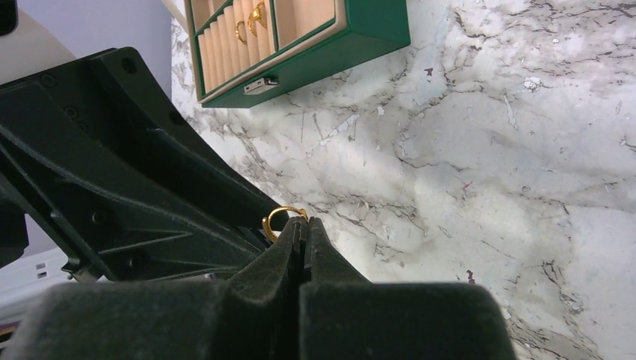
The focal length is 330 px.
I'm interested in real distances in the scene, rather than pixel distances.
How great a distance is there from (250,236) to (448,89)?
150mm

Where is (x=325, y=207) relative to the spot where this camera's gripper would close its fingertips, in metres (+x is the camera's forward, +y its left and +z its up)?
(0.163, -0.010, -0.006)

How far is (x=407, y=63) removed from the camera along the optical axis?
22.4 cm

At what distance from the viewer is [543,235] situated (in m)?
0.176

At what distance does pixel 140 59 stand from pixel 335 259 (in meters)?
0.145

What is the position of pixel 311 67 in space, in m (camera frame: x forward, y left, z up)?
(0.252, 0.006, 0.088)

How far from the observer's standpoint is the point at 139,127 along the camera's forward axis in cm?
15.9

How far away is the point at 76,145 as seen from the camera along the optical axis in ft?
0.424

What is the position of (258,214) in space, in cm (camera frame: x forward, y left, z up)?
(16.3, 3.1, -1.6)

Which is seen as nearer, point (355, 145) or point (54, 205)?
point (54, 205)

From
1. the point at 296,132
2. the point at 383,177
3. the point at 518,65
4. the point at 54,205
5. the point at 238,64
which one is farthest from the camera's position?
the point at 296,132

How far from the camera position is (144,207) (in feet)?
0.448

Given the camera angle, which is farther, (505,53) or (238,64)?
(238,64)

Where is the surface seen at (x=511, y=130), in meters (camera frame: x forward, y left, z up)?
(0.180, -0.107, 0.029)

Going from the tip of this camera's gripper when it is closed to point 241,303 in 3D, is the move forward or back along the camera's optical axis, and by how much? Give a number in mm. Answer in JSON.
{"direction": "back", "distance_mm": 109}

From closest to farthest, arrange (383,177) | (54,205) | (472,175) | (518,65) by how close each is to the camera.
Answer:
(54,205) → (518,65) → (472,175) → (383,177)

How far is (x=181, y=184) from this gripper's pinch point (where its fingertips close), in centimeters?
7.0

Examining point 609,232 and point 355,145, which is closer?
point 609,232

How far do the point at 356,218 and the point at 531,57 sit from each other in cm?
16.9

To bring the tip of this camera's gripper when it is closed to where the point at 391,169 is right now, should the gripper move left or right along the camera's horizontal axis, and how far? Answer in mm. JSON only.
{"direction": "right", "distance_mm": 59}

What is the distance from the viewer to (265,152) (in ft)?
1.247

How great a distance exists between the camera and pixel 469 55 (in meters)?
0.192

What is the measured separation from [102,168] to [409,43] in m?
0.195

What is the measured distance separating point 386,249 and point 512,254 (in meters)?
0.094

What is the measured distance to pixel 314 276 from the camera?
0.079 meters

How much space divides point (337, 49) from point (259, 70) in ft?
0.234

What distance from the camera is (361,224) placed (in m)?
0.278
